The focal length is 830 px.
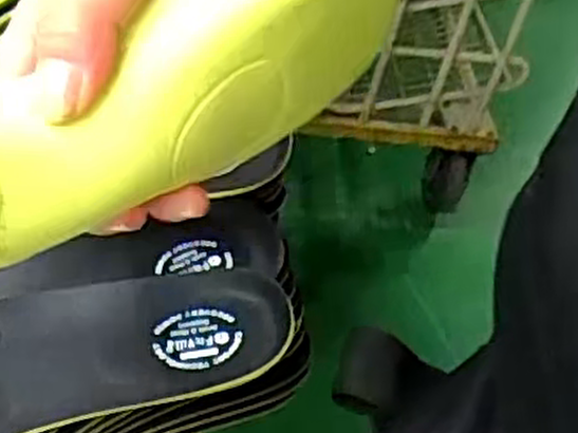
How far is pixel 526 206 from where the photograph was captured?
0.717 ft

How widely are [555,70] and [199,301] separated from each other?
146.0 cm

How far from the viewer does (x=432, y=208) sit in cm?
185.6

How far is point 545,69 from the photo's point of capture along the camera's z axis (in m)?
1.709

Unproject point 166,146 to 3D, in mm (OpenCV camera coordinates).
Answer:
(-33, -19, 221)

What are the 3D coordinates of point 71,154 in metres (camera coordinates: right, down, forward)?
(-0.055, -0.016, 0.204)

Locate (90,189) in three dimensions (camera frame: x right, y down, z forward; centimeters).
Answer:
(-5.2, -0.7, 21.3)

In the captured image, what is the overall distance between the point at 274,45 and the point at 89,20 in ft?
0.173

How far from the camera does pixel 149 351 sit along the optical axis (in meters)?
0.387

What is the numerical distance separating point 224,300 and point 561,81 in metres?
1.477

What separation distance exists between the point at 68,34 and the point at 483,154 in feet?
5.430

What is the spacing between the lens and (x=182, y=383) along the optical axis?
14.67 inches

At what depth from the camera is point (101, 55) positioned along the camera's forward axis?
204 mm

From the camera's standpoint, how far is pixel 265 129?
25.1 cm

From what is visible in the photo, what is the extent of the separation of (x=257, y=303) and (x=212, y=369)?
0.038m

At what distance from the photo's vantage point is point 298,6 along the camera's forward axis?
227 millimetres

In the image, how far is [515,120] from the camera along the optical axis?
5.802 ft

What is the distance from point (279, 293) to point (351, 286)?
1218mm
